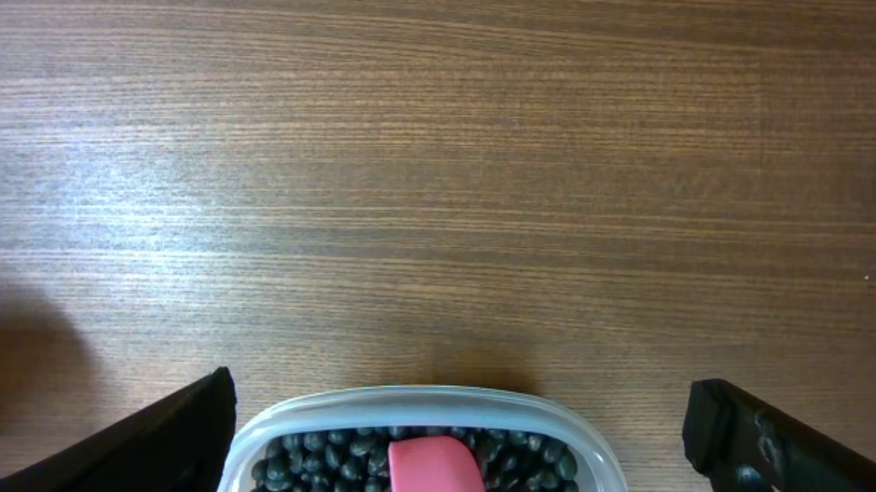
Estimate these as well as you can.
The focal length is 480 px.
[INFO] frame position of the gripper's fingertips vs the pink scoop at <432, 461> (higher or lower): higher
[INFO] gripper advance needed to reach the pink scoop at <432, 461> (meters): 0.06
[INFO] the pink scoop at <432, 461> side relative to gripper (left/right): left
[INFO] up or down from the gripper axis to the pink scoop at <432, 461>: down
